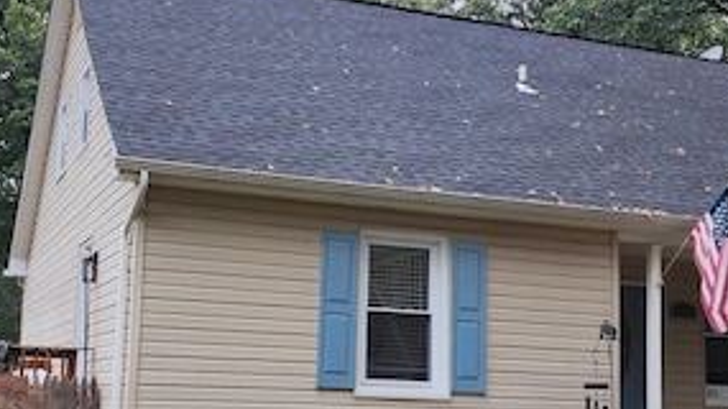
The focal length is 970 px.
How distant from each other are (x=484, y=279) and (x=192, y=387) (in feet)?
9.50

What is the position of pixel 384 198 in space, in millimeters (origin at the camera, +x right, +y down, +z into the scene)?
(171, -48, 8516)

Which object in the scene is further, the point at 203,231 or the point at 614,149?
the point at 614,149

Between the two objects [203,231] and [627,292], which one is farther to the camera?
[627,292]

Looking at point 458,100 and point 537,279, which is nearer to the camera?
point 537,279

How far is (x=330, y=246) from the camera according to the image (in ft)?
28.3

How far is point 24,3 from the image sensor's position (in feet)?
86.8

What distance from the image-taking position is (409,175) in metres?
8.87

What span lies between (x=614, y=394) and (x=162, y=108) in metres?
5.11

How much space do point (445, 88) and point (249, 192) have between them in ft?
12.4

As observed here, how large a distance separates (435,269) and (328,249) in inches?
43.1

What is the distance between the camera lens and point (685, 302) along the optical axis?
11.4 metres

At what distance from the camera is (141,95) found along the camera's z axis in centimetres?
890

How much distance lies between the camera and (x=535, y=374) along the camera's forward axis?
30.1ft

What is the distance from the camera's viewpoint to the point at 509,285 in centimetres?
921

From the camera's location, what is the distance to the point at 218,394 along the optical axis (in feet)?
26.5

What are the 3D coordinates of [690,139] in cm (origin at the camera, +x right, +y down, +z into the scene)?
(392, -76, 1199)

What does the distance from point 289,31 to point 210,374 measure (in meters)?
4.98

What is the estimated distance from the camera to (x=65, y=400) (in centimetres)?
846

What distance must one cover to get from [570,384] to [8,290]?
689 inches

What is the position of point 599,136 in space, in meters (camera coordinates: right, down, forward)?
(2.65, -0.75, 11.22)
